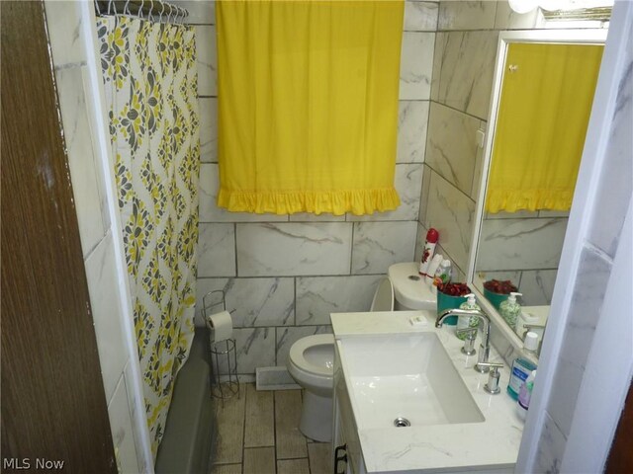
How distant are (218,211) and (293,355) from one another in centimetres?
86

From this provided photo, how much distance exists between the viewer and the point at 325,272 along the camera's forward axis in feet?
9.62

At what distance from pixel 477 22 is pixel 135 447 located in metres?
1.94

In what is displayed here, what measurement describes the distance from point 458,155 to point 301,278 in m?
1.15

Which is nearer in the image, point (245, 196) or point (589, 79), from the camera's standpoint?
point (589, 79)

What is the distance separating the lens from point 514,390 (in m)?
1.67

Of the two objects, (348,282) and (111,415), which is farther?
(348,282)

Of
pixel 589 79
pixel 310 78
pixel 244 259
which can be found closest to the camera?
pixel 589 79

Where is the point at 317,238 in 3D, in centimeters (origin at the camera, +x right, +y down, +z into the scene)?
(1, 1, 285)

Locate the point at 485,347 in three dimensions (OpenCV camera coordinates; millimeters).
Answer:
(590, 386, 1787)

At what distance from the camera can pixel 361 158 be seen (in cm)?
259

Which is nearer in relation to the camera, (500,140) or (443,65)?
(500,140)

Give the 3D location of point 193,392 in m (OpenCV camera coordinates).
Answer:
(-0.57, 0.73, 2.38)

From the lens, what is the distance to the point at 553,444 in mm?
805

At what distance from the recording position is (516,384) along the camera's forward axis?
1658 mm

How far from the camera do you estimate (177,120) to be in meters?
2.06

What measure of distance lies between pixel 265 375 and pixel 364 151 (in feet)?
4.89

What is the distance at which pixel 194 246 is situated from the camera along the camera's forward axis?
100 inches

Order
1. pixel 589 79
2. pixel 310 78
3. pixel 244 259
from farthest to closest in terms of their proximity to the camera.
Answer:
pixel 244 259
pixel 310 78
pixel 589 79

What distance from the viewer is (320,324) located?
120 inches

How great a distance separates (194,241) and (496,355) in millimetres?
1490

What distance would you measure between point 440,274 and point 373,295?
0.69 metres

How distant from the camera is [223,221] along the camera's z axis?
9.05 feet
